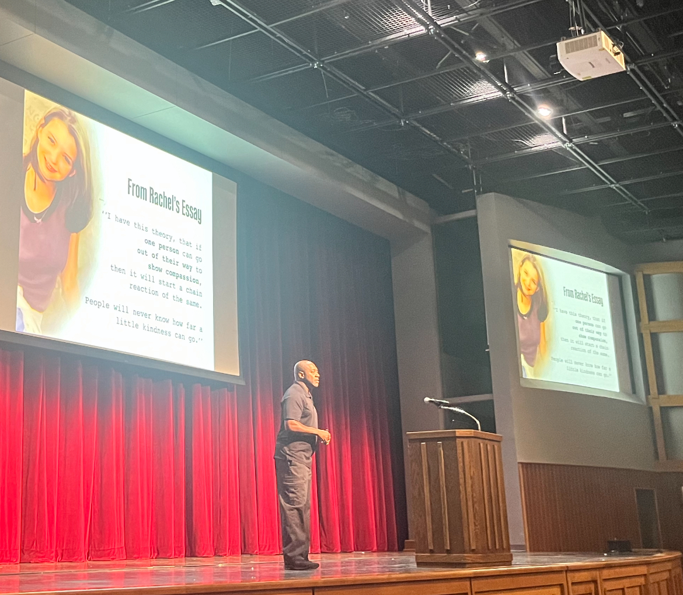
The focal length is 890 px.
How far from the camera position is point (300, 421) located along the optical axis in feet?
17.2

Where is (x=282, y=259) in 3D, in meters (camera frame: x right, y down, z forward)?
(-0.61, -0.39, 9.20)

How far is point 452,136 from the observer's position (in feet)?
30.3

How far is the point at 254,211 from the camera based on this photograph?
898 cm

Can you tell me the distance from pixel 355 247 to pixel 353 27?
358 cm

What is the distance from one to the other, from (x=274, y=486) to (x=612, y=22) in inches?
199

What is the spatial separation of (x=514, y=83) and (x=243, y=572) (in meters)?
5.22

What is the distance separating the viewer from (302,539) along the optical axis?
5.07 meters

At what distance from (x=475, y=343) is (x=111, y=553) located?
5.32m

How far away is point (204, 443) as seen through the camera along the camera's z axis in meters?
7.79

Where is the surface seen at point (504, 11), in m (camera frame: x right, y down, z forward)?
(1.27, -2.23, 6.94)

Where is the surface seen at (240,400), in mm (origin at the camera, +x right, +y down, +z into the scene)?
(-944, 963, 8328)

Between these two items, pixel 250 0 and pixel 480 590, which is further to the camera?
pixel 250 0

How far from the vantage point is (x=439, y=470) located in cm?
483

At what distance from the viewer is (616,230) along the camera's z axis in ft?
39.8

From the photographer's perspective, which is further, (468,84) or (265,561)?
(468,84)

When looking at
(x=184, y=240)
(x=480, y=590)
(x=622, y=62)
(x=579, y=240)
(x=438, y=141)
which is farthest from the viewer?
(x=579, y=240)

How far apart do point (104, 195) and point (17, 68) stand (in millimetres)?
1110

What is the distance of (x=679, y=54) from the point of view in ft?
24.7

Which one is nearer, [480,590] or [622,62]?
[480,590]

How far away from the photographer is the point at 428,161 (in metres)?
9.89

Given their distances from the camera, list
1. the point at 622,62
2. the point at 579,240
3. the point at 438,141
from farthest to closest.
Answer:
the point at 579,240 → the point at 438,141 → the point at 622,62

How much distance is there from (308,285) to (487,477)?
4.80 m
